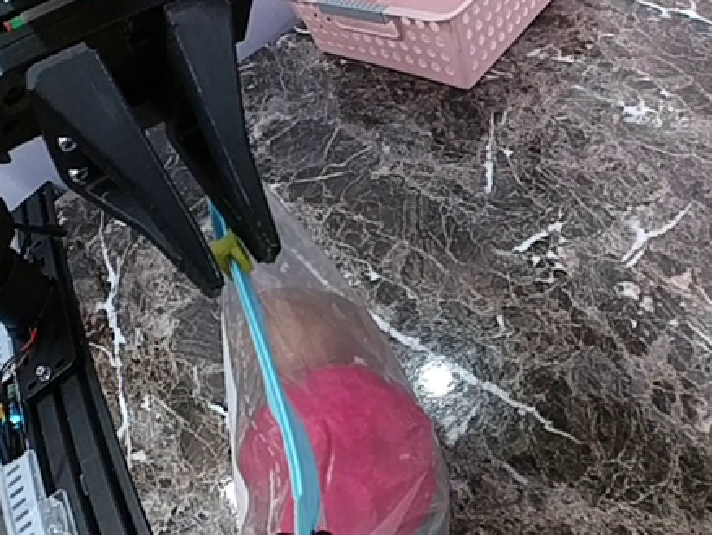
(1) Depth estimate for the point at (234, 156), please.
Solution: 14.6 centimetres or so.
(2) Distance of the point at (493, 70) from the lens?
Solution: I'd say 45.9 centimetres.
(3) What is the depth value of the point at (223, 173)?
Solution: It's roughly 14.7 centimetres from the lens.
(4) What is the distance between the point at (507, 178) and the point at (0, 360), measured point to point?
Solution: About 47.8 centimetres, straight-line.
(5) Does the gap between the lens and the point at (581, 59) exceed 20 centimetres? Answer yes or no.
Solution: Yes.
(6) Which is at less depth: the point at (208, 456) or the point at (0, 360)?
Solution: The point at (208, 456) is the nearer one.
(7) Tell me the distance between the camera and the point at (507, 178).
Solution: The camera is 39.0 centimetres from the point at (507, 178).
